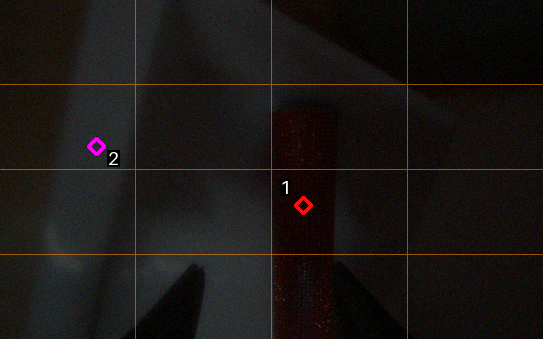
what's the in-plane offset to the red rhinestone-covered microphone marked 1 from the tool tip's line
right: 2.0 centimetres, up: 2.3 centimetres
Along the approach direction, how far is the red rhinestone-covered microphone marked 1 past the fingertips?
2.3 centimetres
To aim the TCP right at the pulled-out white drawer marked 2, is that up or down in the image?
up
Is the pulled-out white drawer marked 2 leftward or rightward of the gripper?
left
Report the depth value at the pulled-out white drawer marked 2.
5.5 centimetres
